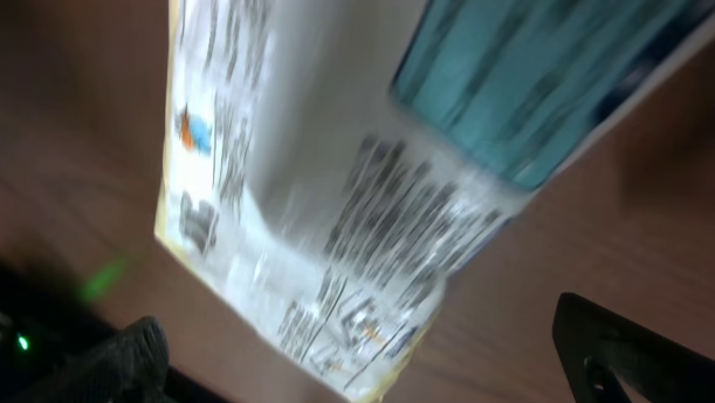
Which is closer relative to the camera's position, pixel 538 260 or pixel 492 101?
pixel 492 101

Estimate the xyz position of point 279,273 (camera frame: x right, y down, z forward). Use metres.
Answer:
(-0.025, 0.023, 0.122)

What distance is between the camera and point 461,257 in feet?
0.261

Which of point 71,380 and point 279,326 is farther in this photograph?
point 279,326

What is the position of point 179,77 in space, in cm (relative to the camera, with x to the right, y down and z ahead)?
(-5.2, -3.6, 10.9)

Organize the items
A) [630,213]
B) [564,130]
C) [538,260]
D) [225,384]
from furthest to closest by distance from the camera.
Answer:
1. [225,384]
2. [538,260]
3. [630,213]
4. [564,130]

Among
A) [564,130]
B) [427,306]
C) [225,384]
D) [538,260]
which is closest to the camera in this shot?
[564,130]

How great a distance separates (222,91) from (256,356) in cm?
20.9

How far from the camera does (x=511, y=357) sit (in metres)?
0.169

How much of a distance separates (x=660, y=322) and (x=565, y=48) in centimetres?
12.6

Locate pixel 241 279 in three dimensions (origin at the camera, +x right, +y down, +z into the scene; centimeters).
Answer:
(-4.3, 2.9, 14.0)

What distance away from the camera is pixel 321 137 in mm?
83

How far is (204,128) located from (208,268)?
0.067m

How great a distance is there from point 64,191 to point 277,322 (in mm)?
181

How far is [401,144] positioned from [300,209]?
0.121 feet

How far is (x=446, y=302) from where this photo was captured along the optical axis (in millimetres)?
164

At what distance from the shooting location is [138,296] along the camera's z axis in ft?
0.887

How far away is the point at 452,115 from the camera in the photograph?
65 mm

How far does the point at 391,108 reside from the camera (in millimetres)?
70

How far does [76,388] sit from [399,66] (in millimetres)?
78

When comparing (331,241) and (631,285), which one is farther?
(631,285)

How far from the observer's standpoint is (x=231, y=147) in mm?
105

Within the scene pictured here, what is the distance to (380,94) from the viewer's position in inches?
2.76
